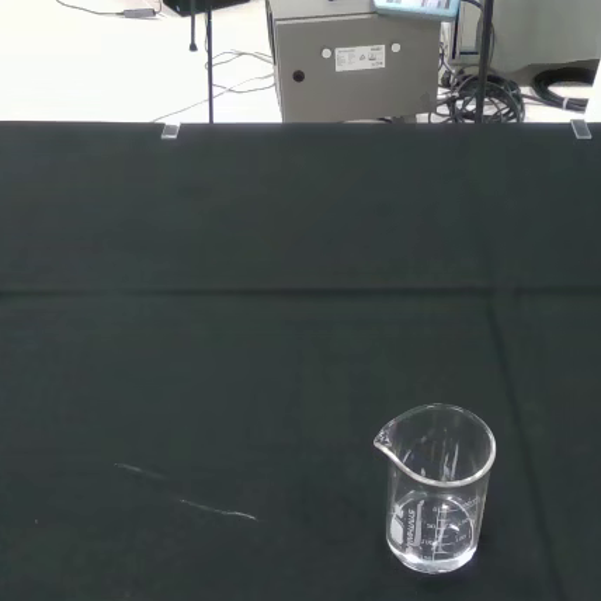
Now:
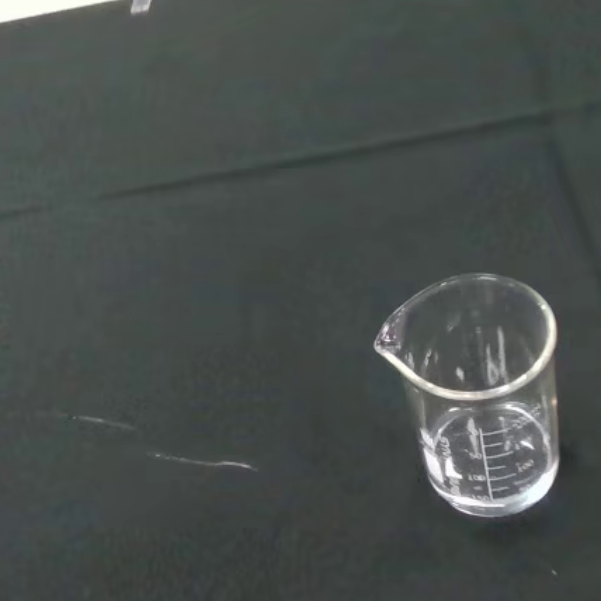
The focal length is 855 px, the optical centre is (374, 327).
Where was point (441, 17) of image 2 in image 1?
[415, 196]
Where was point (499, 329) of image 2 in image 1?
[456, 444]
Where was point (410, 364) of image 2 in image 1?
[397, 457]
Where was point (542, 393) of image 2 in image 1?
[476, 492]
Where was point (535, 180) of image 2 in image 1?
[477, 337]
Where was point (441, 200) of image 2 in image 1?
[408, 339]
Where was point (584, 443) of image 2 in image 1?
[497, 530]
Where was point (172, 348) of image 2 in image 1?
[196, 421]
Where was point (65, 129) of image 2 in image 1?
[106, 229]
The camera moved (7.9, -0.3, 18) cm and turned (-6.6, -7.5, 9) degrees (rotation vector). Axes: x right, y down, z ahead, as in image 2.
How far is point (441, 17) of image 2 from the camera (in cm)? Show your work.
Same point in image 1: (415, 196)
Lens distortion: small
With the camera's turn undone = (415, 196) rotated by (6.6, 7.5, -9) degrees = (501, 77)
Disparity in x = 501 - 441 = 60 px
Pixels from centre = 501 - 374 = 127 px
Depth = (focal length * move right - pixels from centre * move ahead) / disparity = (855 * 7.9 - 127 * 18) / 60 = (6754.5 - 2286) / 60 = 4468.5 / 60 = 74.5 cm
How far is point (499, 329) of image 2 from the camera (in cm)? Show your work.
Same point in image 1: (456, 444)
Lens distortion: small
With the camera's turn undone = (456, 444) rotated by (6.6, 7.5, -9) degrees = (579, 323)
Disparity in x = 579 - 499 = 80 px
Pixels from centre = 579 - 374 = 205 px
Depth = (focal length * move right - pixels from centre * move ahead) / disparity = (855 * 7.9 - 205 * 18) / 80 = (6754.5 - 3690) / 80 = 3064.5 / 80 = 38.3 cm
